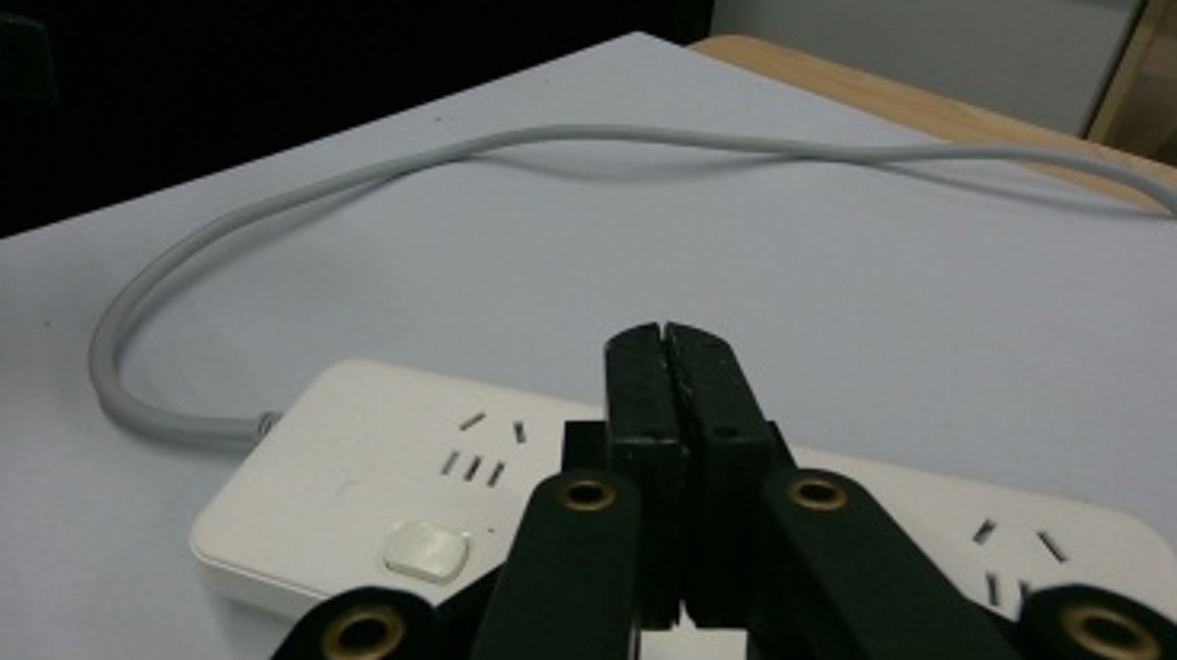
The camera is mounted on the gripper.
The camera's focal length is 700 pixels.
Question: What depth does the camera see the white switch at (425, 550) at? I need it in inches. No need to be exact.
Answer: It's roughly 6 in from the lens.

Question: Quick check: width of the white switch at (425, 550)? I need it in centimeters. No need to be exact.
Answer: It's about 1 cm across.

